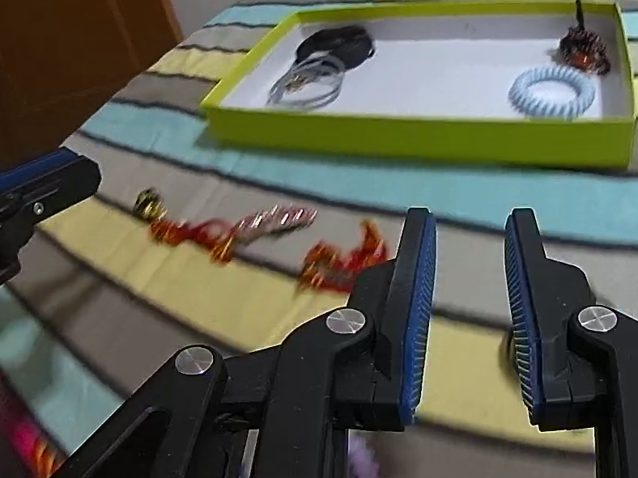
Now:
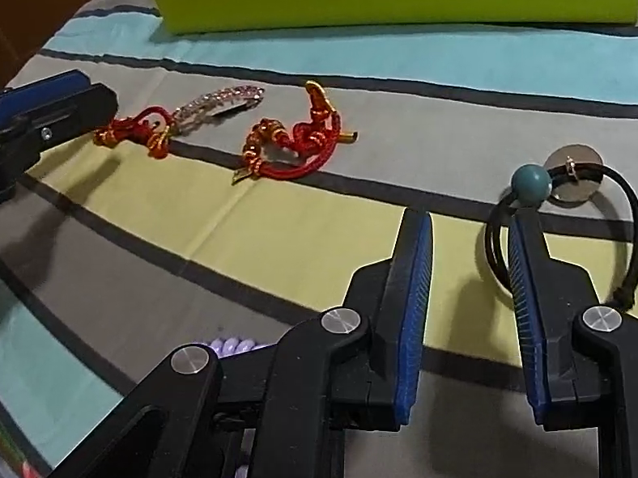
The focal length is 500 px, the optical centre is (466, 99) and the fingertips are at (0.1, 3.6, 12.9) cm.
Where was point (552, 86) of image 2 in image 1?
[556, 225]
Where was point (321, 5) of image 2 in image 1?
[358, 139]
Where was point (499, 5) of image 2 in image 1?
[513, 152]
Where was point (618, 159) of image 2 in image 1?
[607, 287]
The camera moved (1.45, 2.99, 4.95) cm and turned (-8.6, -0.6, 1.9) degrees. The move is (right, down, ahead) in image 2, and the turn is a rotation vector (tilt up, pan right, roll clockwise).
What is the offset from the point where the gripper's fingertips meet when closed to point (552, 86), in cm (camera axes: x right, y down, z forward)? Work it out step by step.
In image 1: (556, 225)
Lens distortion: too large to triangulate
Estimated depth ≈ 19.6 cm
Right of the camera = (x - centre x) · depth / focal length = (552 - 466) · 19.6 / 500 = 3.4 cm
Down from the camera = (y - centre y) · depth / focal length = (86 - 99) · 19.6 / 500 = -0.5 cm
Offset = (right, down, depth) - fingertips = (3.4, -0.5, 19.6) - (0.1, 3.6, 12.9) = (3.3, -4.1, 6.7) cm
Is that point where the fingertips would close? no
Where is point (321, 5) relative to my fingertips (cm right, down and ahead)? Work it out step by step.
In image 1: (358, 139)
Lens distortion: too large to triangulate
Estimated depth ≈ 23.9 cm
Right of the camera ≈ -7.2 cm
Down from the camera ≈ -4.7 cm
Offset = (right, down, depth) - fingertips = (-7.2, -4.7, 23.9) - (0.1, 3.6, 12.9) = (-7.3, -8.3, 11.0) cm
Is that point where the fingertips would close? no
